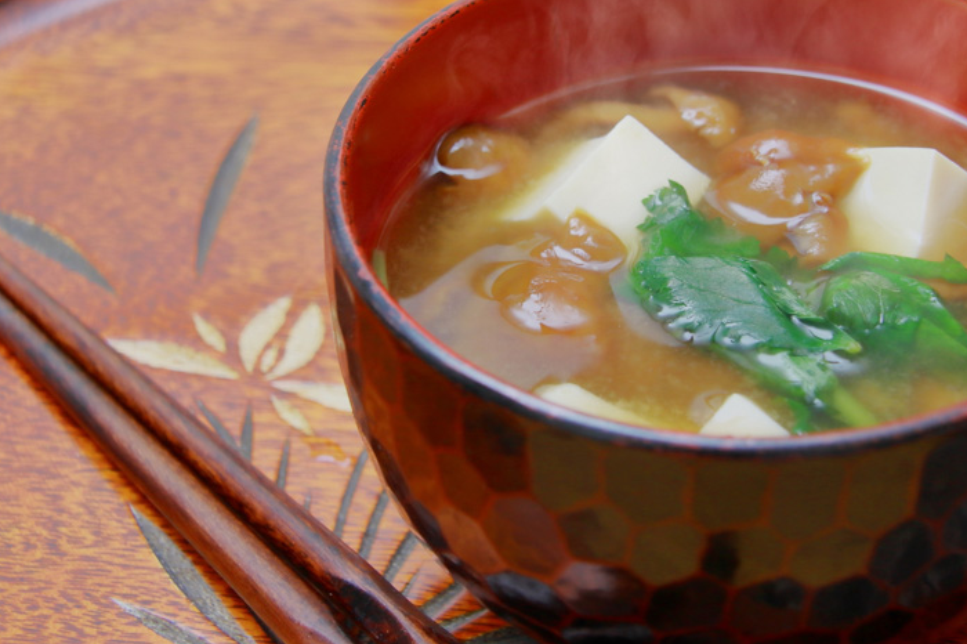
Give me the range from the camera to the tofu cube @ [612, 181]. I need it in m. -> 0.250 m
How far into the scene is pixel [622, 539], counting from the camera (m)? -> 0.188 m
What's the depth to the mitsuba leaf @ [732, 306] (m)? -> 0.222 m
